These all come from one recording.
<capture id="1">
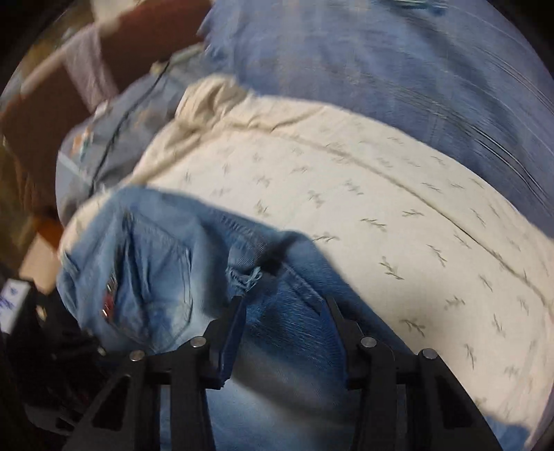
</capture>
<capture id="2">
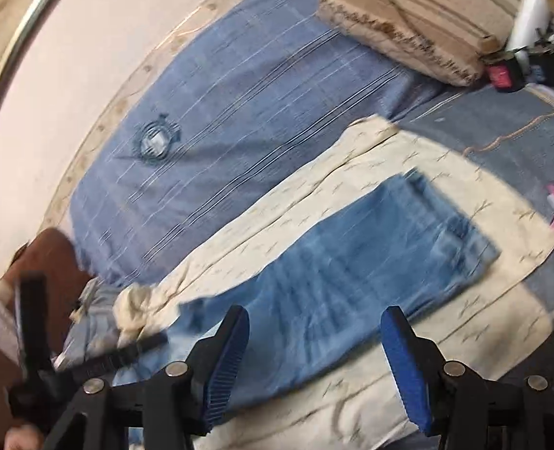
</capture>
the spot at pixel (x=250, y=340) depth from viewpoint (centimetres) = 32.4
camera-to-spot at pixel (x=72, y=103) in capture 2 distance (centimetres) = 88.9
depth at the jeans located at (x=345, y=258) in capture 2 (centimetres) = 29.6
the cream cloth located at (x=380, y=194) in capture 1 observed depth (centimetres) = 21.4
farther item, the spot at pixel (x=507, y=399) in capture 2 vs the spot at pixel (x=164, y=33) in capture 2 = spot at pixel (x=164, y=33) in capture 2
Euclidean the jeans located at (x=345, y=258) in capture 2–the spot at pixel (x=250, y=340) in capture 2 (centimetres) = 14.2
